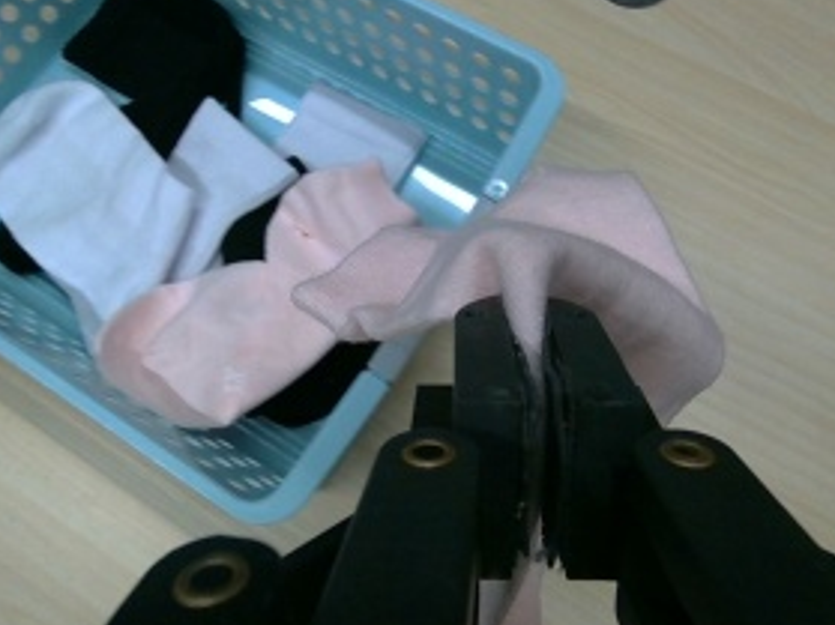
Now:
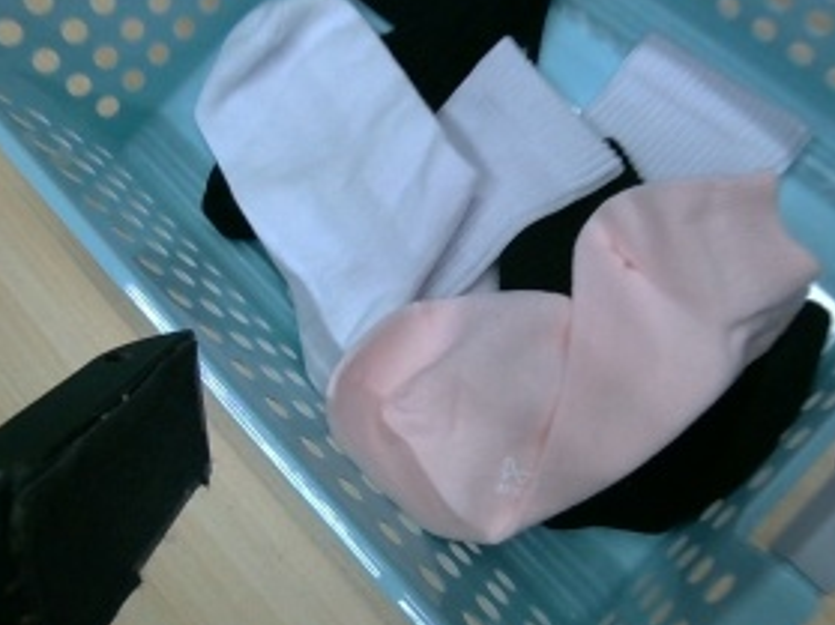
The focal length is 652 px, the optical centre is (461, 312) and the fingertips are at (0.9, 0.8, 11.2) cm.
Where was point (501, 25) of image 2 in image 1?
[205, 89]
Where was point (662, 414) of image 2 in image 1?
[330, 320]
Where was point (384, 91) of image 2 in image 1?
[125, 145]
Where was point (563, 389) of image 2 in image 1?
[263, 317]
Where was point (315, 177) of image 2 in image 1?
[81, 215]
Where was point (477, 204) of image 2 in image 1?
[199, 213]
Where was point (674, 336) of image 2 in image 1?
[333, 272]
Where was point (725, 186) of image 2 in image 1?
[347, 171]
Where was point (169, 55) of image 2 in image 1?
out of view
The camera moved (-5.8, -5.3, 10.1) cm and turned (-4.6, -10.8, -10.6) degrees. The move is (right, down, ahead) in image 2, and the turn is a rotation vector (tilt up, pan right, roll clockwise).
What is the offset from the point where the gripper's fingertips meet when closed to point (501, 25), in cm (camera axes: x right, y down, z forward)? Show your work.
Match in image 1: (205, 89)
Lens distortion: small
Without the rotation = (205, 89) rotated by (4.6, 10.8, 10.6) degrees = (380, 9)
Shift in x = 380 - 501 = -121 px
Pixels from centre = 380 - 461 = -81 px
Depth = (focal length · move right - pixels from centre · move ahead) / shift = (652 · (-5.8) - (-81) · 10.1) / (-121) = (-3781.6 - (-818.1)) / (-121) = -2963.5 / (-121) = 24.5 cm
Right of the camera = (x - centre x) · depth / focal length = (501 - 461) · 24.5 / 652 = 1.5 cm
Down from the camera = (y - centre y) · depth / focal length = (25 - 312) · 24.5 / 652 = -10.8 cm
From the fingertips = (right, down, depth) - fingertips = (1.5, -10.8, 24.5) - (0.9, 0.8, 11.2) = (0.6, -11.6, 13.3) cm
Would closing now pinch that exact spot? no
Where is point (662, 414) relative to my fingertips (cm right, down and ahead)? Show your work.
Match in image 1: (330, 320)
Lens distortion: small
Without the rotation = (330, 320) rotated by (4.6, 10.8, 10.6) degrees = (459, 255)
Shift in x = 459 - 662 = -203 px
Pixels from centre = 459 - 461 = -2 px
Depth = (focal length · move right - pixels from centre · move ahead) / shift = (652 · (-5.8) - (-2) · 10.1) / (-203) = (-3781.6 - (-20.2)) / (-203) = -3761.4 / (-203) = 18.5 cm
Right of the camera = (x - centre x) · depth / focal length = (662 - 461) · 18.5 / 652 = 5.7 cm
Down from the camera = (y - centre y) · depth / focal length = (414 - 312) · 18.5 / 652 = 2.9 cm
From the fingertips = (right, down, depth) - fingertips = (5.7, 2.9, 18.5) - (0.9, 0.8, 11.2) = (4.8, 2.1, 7.3) cm
Would closing now pinch that exact spot? no
